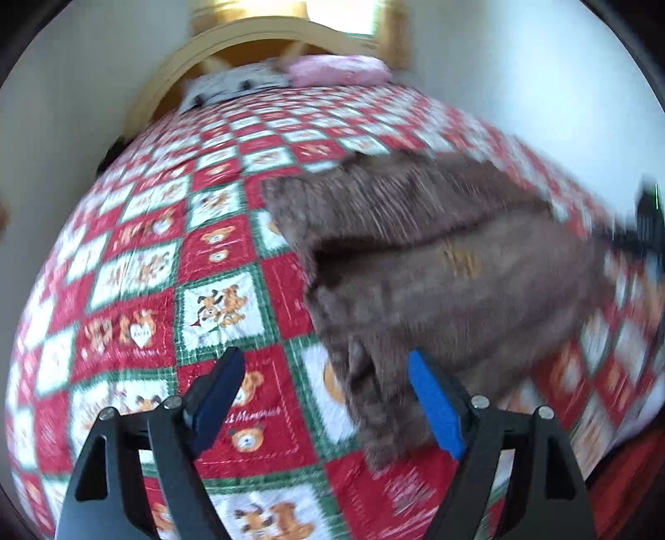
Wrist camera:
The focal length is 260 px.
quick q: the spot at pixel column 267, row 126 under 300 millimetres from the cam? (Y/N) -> N
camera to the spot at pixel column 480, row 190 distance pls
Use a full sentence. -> The camera is 294 millimetres from the spot at pixel column 480, row 190.
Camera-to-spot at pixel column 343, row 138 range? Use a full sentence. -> The camera is 433 millimetres from the spot at pixel column 343, row 138.
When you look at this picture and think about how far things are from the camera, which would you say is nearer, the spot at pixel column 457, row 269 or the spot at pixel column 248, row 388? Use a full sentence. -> The nearer one is the spot at pixel column 248, row 388.
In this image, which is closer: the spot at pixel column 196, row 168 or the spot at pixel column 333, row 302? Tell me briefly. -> The spot at pixel column 333, row 302 is in front.
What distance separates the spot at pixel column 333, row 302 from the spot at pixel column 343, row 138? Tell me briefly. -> approx 377 millimetres
